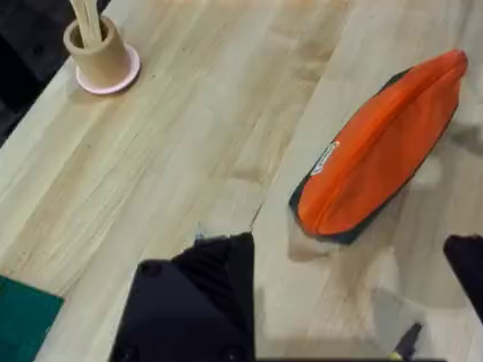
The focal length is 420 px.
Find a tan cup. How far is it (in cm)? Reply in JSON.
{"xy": [102, 61], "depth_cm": 47.3}
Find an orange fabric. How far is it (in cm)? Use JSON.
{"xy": [385, 142], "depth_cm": 37.0}
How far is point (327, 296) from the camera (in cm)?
39.9
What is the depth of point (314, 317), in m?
0.39
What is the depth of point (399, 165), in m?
0.40
